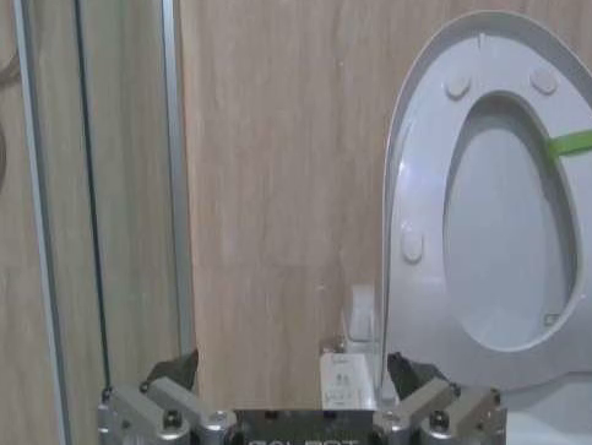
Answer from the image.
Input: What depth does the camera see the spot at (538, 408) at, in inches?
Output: 25.7 inches
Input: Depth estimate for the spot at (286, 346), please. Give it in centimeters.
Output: 97.9 centimeters
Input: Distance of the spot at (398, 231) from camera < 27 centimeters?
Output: no
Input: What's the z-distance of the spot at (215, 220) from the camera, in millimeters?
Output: 969 millimeters
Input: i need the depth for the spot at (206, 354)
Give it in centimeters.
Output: 97.6 centimeters
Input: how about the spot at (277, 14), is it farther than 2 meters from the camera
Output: no
